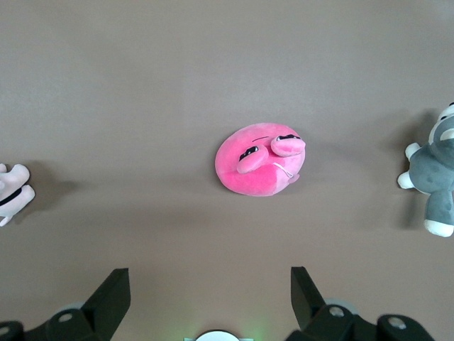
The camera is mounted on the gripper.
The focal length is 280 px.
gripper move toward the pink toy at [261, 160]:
Right: 71 mm, then up: 41 mm, then forward: 324 mm.
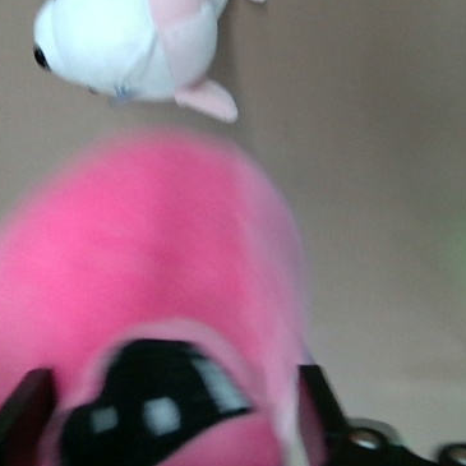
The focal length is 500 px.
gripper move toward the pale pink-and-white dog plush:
Left: 29 mm, then up: 146 mm, then forward: 130 mm.
